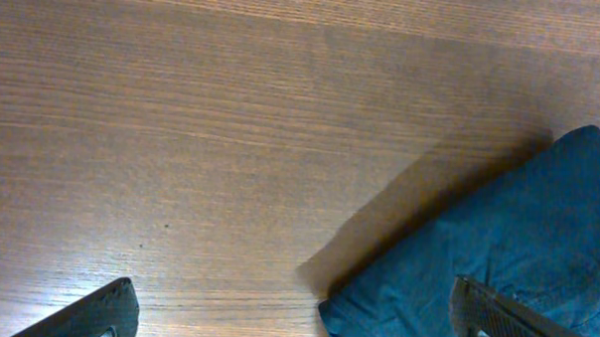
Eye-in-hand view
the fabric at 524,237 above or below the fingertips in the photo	above
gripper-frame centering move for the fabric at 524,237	right 18.0 cm and down 8.0 cm
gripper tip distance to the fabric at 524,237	24.0 cm
